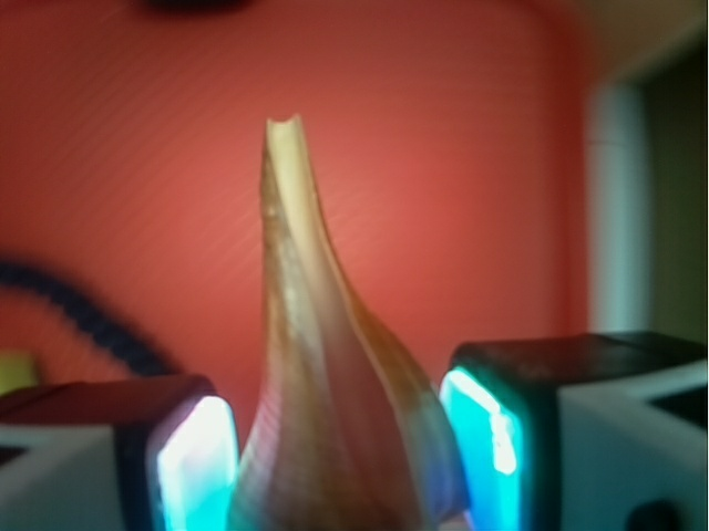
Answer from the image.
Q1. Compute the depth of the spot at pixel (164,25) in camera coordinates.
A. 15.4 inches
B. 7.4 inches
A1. B

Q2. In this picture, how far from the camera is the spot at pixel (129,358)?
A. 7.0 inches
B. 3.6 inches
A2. A

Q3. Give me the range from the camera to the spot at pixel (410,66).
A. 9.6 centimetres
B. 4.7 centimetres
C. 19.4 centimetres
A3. C

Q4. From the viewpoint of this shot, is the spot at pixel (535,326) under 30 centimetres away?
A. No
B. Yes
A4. B

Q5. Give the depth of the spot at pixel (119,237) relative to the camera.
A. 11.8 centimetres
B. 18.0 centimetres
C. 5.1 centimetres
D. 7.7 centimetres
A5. B

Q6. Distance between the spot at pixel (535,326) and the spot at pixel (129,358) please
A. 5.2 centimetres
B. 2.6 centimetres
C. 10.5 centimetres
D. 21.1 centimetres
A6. D

